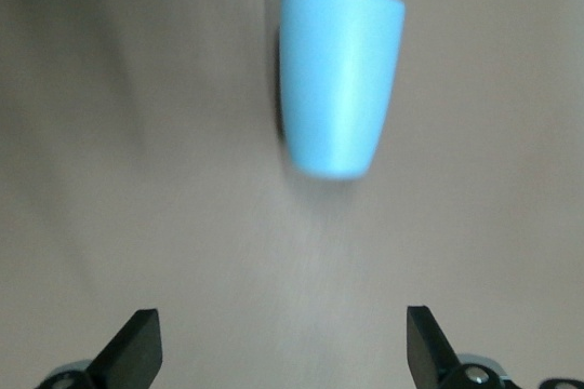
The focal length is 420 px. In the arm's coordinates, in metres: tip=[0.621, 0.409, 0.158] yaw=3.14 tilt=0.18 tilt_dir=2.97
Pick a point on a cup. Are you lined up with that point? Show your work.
Cup: pixel (339, 43)
Spot straight below the gripper: (260, 214)
Gap right in the image ≈ 0.044 m
Gap up in the image ≈ 0.114 m
Image right, in the arm's axes = (cos(yaw), sin(yaw)) = (cos(3.14), sin(3.14)) = (-1.000, 0.002)
Image up, in the arm's axes = (-sin(yaw), cos(yaw)) = (-0.002, -1.000)
Move = gap right × image right + gap up × image up = 0.044 × (-1.000, 0.002) + 0.114 × (-0.002, -1.000) = (-0.044, -0.114) m
New position = tip + move = (0.621, 0.409) + (-0.044, -0.114) = (0.577, 0.295) m
Length of the move = √((-0.044)² + (-0.114)²) = 0.122 m
Lined up (within 0.02 m)? 0.122 ≥ 0.02, so no
